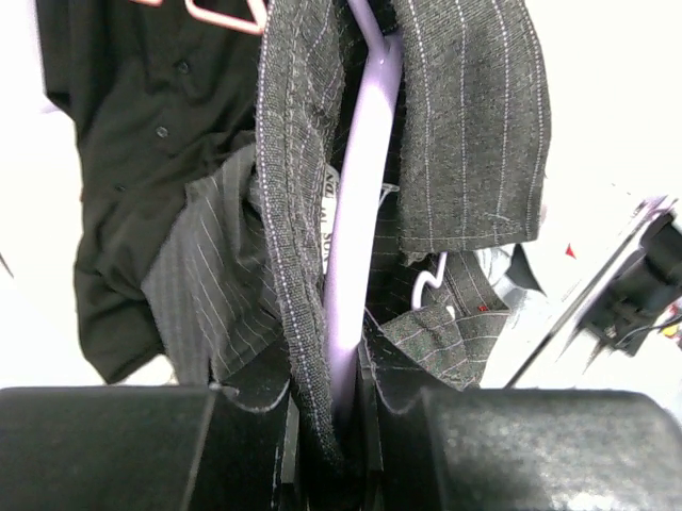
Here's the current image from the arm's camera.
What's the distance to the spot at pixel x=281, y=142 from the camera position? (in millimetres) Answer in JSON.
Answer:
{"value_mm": 84}
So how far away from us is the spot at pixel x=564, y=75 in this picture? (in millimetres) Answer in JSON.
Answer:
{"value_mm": 765}
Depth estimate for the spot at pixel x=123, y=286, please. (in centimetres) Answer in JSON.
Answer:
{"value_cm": 40.6}
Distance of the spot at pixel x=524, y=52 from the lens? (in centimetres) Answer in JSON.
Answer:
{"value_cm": 10.6}
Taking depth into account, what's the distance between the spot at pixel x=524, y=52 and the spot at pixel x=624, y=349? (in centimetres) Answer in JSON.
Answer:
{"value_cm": 51.2}
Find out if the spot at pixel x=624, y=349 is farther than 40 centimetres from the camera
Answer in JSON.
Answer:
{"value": true}
